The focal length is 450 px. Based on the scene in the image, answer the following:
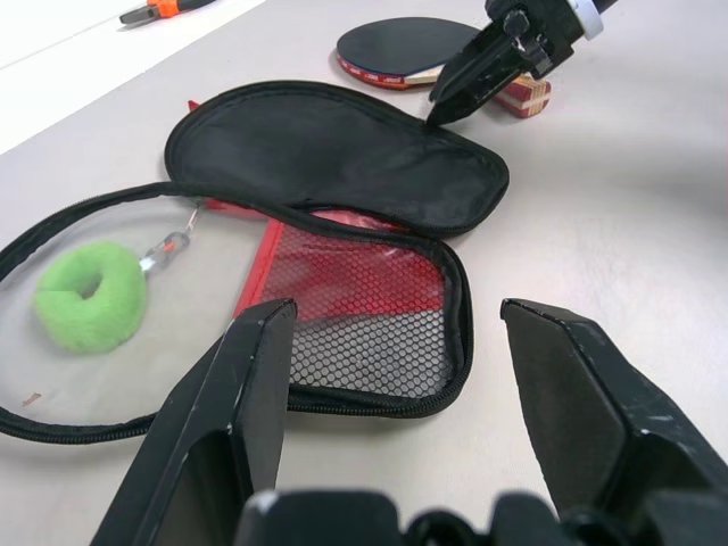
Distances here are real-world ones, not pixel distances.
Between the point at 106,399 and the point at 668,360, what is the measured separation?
27.2 cm

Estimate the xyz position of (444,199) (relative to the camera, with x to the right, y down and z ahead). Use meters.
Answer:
(0.050, -0.049, 0.288)

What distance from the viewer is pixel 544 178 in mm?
307

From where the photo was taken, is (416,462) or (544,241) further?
(544,241)

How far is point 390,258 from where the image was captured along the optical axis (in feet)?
0.862

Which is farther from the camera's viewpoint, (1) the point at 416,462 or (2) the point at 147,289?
(2) the point at 147,289

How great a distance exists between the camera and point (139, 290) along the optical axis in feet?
0.848

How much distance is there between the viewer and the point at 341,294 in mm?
247

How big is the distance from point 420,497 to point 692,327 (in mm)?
161

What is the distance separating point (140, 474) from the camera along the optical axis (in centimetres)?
5.8

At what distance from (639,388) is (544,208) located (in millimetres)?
242

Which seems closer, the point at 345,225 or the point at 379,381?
the point at 379,381

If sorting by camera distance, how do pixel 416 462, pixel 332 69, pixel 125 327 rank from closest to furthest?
pixel 416 462 < pixel 125 327 < pixel 332 69

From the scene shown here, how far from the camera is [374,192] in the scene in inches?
11.76

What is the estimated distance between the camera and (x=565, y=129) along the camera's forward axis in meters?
0.344

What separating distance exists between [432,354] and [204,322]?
12.4cm

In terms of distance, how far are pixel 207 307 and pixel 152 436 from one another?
198mm

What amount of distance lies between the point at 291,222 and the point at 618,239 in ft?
0.647

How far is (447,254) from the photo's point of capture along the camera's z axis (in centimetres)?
25.8

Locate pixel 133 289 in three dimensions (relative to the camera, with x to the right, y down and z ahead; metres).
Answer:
(-0.135, 0.008, 0.258)

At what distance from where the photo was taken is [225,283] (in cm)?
26.1

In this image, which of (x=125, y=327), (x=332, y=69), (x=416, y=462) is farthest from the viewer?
(x=332, y=69)

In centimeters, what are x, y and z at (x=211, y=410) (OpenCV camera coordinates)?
(-2.2, 1.9, 6.2)
